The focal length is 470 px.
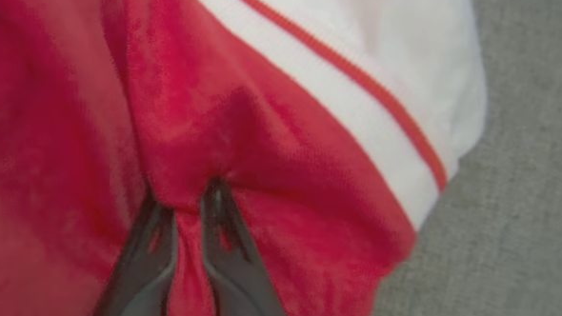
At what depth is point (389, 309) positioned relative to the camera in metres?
0.11

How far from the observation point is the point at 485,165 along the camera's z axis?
0.13 meters

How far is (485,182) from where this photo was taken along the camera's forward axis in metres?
0.13

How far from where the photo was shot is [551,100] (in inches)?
5.45

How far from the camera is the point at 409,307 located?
0.367ft

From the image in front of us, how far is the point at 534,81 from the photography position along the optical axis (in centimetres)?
13.8

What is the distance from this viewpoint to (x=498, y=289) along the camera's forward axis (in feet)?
0.40

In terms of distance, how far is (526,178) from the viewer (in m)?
0.13

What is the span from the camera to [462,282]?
0.387ft
